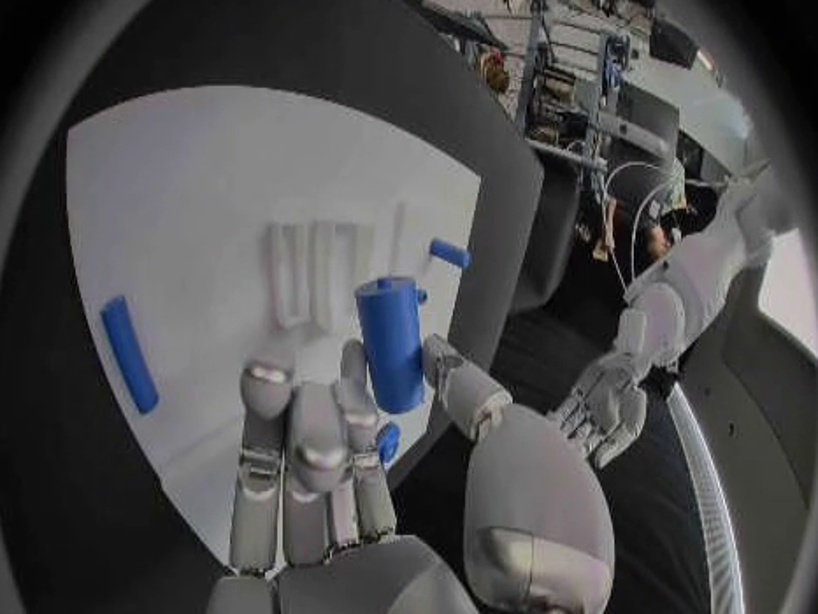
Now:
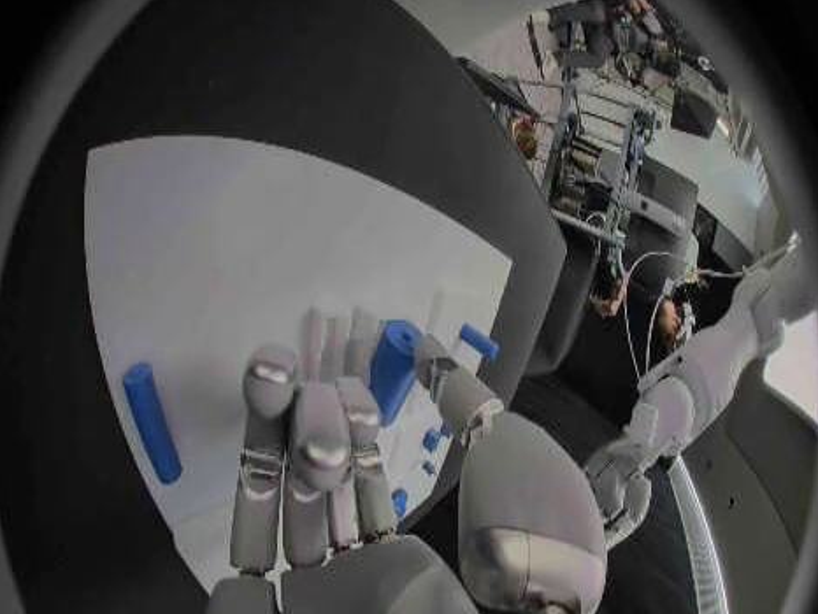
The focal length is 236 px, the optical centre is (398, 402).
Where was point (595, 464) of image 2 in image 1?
[587, 379]
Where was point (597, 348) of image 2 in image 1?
[586, 280]
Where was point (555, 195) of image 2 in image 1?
[531, 125]
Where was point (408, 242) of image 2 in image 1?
[365, 157]
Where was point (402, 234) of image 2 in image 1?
[359, 149]
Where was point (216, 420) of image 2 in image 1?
[195, 347]
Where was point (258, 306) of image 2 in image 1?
[225, 228]
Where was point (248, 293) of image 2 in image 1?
[215, 218]
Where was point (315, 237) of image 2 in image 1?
[273, 159]
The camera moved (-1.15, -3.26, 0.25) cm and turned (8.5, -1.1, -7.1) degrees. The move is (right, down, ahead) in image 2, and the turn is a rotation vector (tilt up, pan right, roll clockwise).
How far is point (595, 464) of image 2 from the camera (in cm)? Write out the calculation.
Match in image 1: (587, 379)
Lens distortion: too large to triangulate
Depth ≈ 29.6 cm
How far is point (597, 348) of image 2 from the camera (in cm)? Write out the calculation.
Match in image 1: (586, 280)
Lens distortion: too large to triangulate
Depth ≈ 223.9 cm
